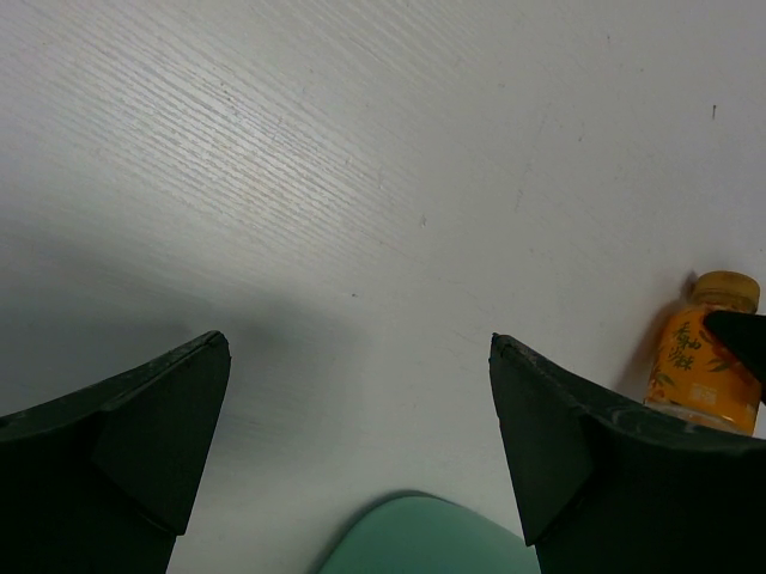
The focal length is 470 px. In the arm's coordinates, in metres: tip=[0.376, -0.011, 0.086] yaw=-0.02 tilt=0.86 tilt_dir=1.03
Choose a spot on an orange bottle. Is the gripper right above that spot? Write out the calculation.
Orange bottle: at (701, 359)
Going straight down, the gripper lands at: (283, 306)
Gap right in the image ≈ 0.268 m
Gap up in the image ≈ -0.054 m
Image right, in the arm's axes = (cos(yaw), sin(yaw)) = (cos(-0.02), sin(-0.02)) = (1.000, -0.020)
Image up, in the arm's axes = (-sin(yaw), cos(yaw)) = (0.020, 1.000)
Move = gap right × image right + gap up × image up = 0.268 × (1.000, -0.020) + (-0.054) × (0.020, 1.000) = (0.267, -0.059) m
Target = tip + move = (0.376, -0.011) + (0.267, -0.059) = (0.643, -0.070) m
Distance to move = √(0.267² + (-0.059)²) = 0.273 m
Lined up (within 0.02 m)? 0.273 ≥ 0.02, so no
